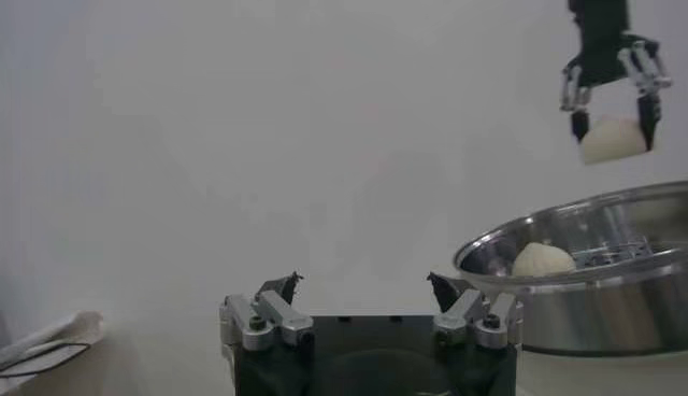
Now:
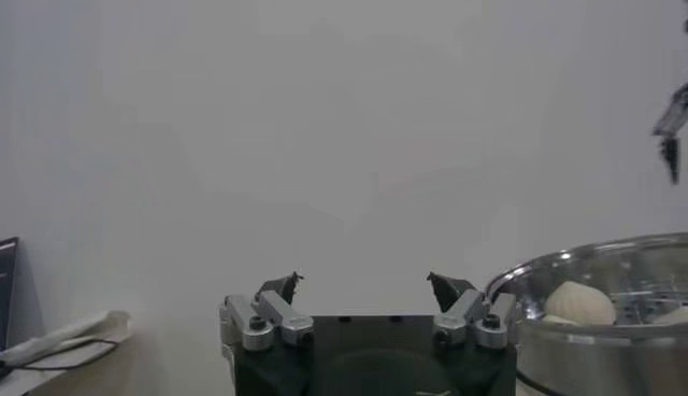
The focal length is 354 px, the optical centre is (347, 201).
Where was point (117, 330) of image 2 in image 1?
[89, 332]
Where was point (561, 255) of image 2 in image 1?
[525, 220]
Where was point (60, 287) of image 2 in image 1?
[23, 293]
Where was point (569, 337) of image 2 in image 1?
[531, 288]
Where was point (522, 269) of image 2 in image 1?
[489, 236]
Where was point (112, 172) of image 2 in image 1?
[71, 169]
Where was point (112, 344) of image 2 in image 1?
[84, 346]
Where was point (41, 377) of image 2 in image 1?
[9, 383]
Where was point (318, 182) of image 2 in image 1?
[288, 166]
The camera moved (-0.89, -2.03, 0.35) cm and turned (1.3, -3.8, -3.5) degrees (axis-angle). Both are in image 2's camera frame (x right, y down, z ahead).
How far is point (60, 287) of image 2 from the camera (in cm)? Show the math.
Match in image 1: (23, 293)
Lens distortion: small
Corrected for the turn = (23, 293) rotated by (-1.3, 3.8, 3.5) degrees = (57, 278)
Disparity in y = 278 - 287 = -9 px, too small to triangulate
Depth by eye: about 72.6 cm
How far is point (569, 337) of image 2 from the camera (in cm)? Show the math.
Match in image 1: (531, 288)
Lens distortion: small
Corrected for the turn = (531, 288) rotated by (-1.3, 3.8, 3.5) degrees = (557, 312)
Disparity in y = 312 - 337 = -25 px
Pixels from centre = 312 - 201 = 111 px
Depth = (focal length * move down - pixels from centre * move ahead) / disparity = (354 * (-2.03) - 111 * 0.35) / (-25) = (-718.62 - 38.85) / (-25) = -757.47 / (-25) = 30.3 cm
